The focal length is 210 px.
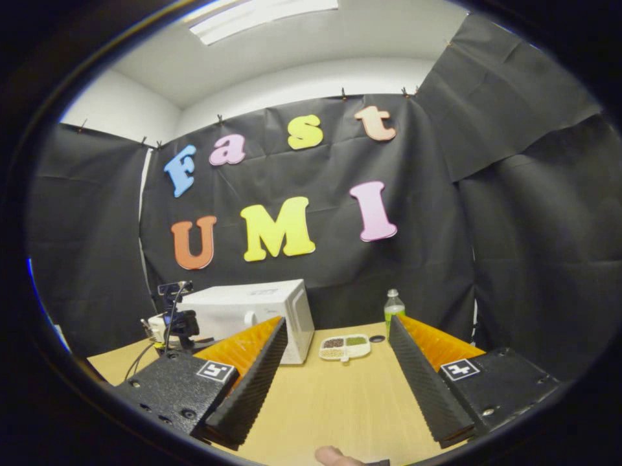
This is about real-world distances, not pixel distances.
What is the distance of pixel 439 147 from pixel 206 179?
1.272 m

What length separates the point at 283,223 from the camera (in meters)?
0.954

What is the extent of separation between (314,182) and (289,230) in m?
0.281

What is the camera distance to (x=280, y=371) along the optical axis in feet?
1.513

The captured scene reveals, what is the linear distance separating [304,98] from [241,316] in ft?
4.412

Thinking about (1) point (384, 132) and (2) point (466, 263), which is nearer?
(2) point (466, 263)

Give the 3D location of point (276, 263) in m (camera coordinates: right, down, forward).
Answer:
(-0.157, 0.159, 0.932)

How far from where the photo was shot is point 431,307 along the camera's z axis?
2.633 ft

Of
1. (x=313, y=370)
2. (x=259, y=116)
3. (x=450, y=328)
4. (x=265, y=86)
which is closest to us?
(x=313, y=370)

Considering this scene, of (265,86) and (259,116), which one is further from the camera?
(265,86)

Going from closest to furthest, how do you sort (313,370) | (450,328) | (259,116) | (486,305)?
(313,370) < (486,305) < (450,328) < (259,116)

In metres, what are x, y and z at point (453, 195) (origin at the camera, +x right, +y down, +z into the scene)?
(0.677, -0.212, 0.805)

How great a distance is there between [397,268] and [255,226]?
0.693 meters

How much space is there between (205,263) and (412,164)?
117.8 cm

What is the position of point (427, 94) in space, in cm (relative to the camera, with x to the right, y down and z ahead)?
(61.3, -87.7, 74.8)

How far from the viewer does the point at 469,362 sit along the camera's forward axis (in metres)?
0.056

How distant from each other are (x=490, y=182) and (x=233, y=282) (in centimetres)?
124.7

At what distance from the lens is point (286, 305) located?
0.492 m

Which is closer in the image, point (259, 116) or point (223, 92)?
point (259, 116)

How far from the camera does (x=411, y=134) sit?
87.1 cm

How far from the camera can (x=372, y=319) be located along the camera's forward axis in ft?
2.752

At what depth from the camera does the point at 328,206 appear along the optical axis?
0.933 metres

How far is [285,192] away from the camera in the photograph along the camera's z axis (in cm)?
97.5
